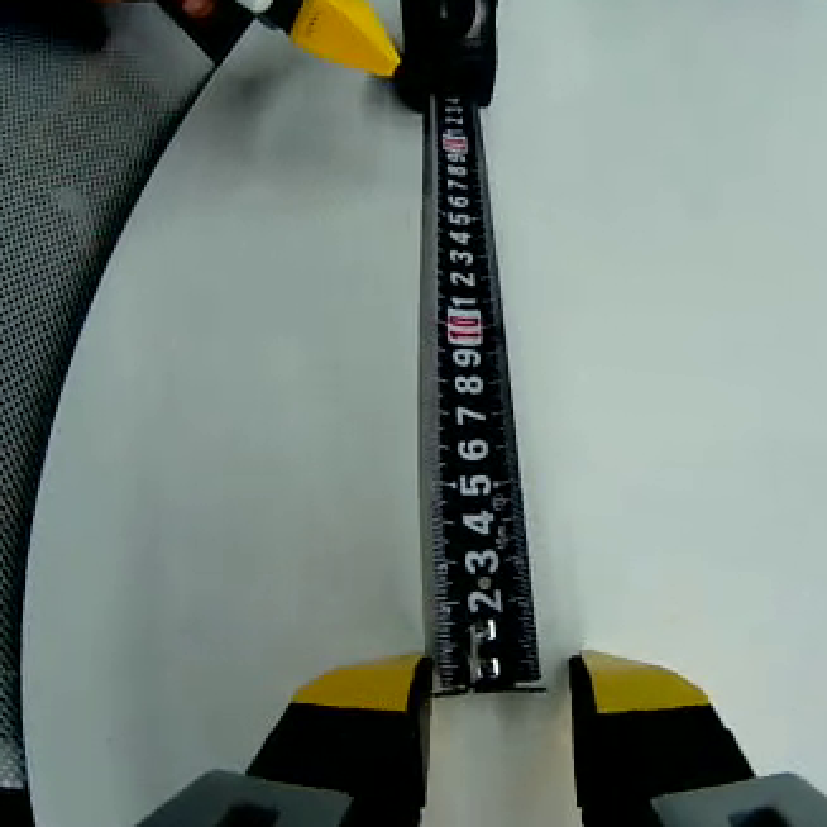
how wide would u say the tape measure at pixel 484,633 is
Round it. Say it as you would aloud. two centimetres
Give me the depth of the tape measure at pixel 484,633. Round it. Say it as you would aloud. eleven centimetres
